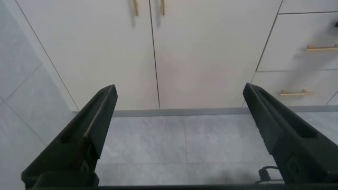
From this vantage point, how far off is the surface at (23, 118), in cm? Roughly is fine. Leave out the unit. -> 56
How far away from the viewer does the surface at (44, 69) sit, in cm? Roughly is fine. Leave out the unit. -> 66
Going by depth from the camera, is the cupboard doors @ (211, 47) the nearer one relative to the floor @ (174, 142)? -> Yes.
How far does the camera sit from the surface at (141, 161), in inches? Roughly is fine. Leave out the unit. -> 31
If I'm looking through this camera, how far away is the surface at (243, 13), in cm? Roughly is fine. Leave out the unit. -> 55
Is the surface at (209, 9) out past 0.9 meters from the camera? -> No.
